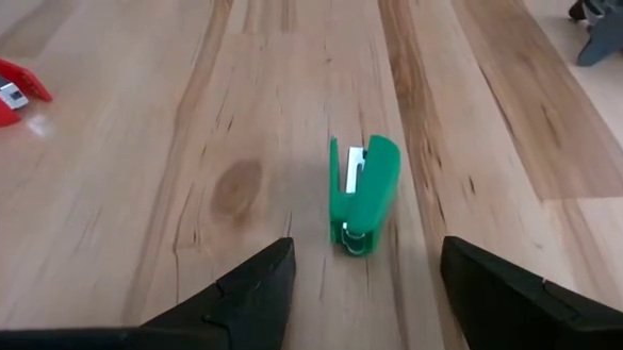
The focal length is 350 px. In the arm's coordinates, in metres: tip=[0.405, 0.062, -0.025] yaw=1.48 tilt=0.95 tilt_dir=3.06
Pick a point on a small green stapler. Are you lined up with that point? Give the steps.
Small green stapler: pixel (363, 192)
Spot straight below the gripper: (373, 250)
Offset right in the image ≈ -0.003 m
Offset up in the image ≈ 0.013 m
Image right, in the arm's axes = (cos(yaw), sin(yaw)) = (cos(1.48), sin(1.48)) = (0.091, 0.996)
Image up, in the arm's axes = (-sin(yaw), cos(yaw)) = (-0.996, 0.091)
Move = offset right * image right + offset up * image up = -0.003 * (0.091, 0.996) + 0.013 * (-0.996, 0.091) = (-0.013, -0.002) m
Target = tip + move = (0.405, 0.062) + (-0.013, -0.002) = (0.392, 0.060) m
Distance to move = sqrt((-0.013)^2 + (-0.002)^2) = 0.013 m
Lined up (within 0.02 m)? 0.013 < 0.02, so yes
